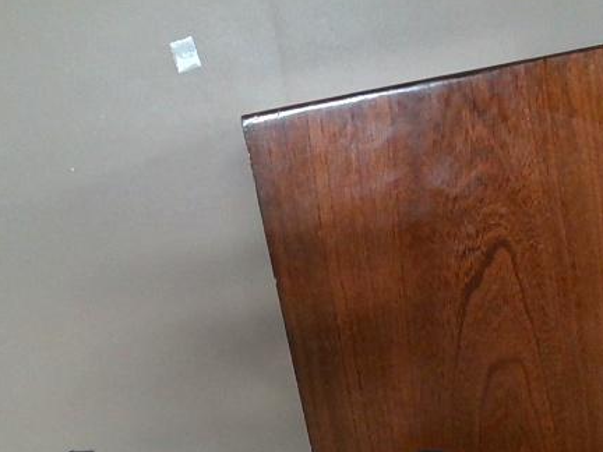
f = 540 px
Need depth of the box at (468, 297) from the camera.
Answer: That's 37.6 cm.
Estimate the real-world distance between the box at (468, 297) and the surface at (41, 285).
Answer: The distance is about 44.9 cm.
How far off is the surface at (109, 83) from whoever took this picture?
Answer: The depth is 54.4 cm.
